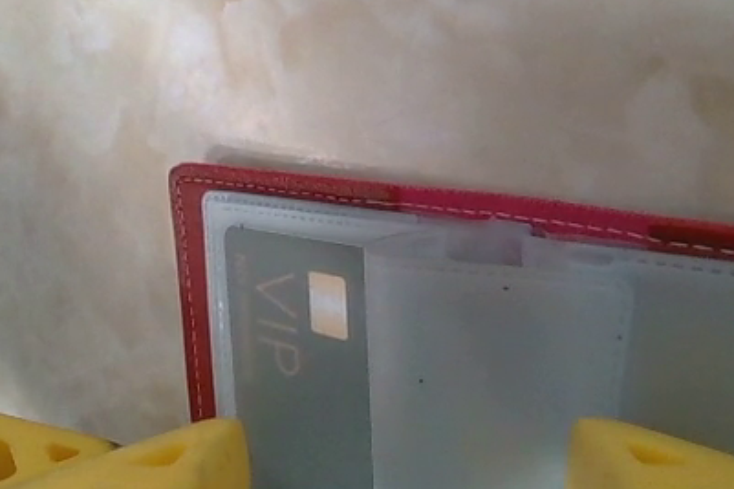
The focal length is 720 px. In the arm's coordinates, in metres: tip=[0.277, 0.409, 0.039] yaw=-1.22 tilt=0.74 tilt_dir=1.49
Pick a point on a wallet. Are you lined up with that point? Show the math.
Wallet: pixel (409, 343)
Going straight down, the gripper lands at: (468, 414)
Gap right in the image: about -0.010 m
Gap up in the image: about 0.008 m
Image right, in the arm's axes = (cos(yaw), sin(yaw)) = (cos(-1.22), sin(-1.22)) = (0.344, -0.939)
Image up, in the arm's axes = (-sin(yaw), cos(yaw)) = (0.939, 0.344)
Move = gap right * image right + gap up * image up = -0.010 * (0.344, -0.939) + 0.008 * (0.939, 0.344) = (0.004, 0.012) m
New position = tip + move = (0.277, 0.409) + (0.004, 0.012) = (0.281, 0.421) m
Length of the move = sqrt(0.004^2 + 0.012^2) = 0.013 m
Lined up (within 0.02 m)? 0.013 < 0.02, so yes
